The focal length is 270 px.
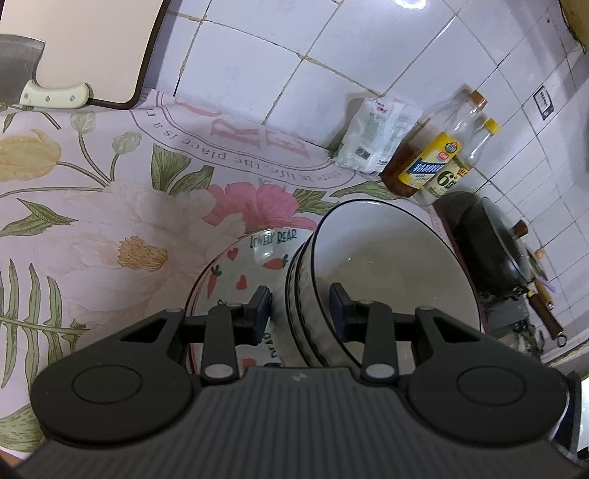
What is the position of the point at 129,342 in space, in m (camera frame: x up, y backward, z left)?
(-0.035, -0.068, 0.052)

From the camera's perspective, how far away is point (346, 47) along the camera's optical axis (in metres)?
0.32

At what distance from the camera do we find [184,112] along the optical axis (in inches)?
12.99

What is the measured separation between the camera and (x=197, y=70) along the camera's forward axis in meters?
0.32

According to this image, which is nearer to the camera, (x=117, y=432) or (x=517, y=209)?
(x=117, y=432)

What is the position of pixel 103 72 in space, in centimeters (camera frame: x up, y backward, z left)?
(19.0, -23.1, 23.5)

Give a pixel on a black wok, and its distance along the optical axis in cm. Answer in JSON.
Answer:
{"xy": [493, 251], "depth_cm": 48.0}

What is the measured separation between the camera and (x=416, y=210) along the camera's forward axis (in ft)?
1.70

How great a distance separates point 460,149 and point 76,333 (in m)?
0.60

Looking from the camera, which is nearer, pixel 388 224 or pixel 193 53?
pixel 388 224

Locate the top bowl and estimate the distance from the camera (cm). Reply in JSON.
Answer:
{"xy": [387, 265], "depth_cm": 18.1}

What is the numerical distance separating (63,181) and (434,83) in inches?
21.15

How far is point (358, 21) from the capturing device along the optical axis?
287 millimetres

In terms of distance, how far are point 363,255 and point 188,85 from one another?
33.8 cm

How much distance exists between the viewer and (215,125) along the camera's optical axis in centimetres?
35.1

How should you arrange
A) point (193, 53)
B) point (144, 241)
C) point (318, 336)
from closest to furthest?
1. point (318, 336)
2. point (144, 241)
3. point (193, 53)

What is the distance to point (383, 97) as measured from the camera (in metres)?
0.39

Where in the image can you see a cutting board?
(92,48)

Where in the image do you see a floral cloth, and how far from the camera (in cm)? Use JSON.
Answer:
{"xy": [110, 221], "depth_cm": 20.6}

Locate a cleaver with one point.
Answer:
(22,74)

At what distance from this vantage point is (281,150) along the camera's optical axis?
39.4 cm

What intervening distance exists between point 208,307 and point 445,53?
1.553 feet
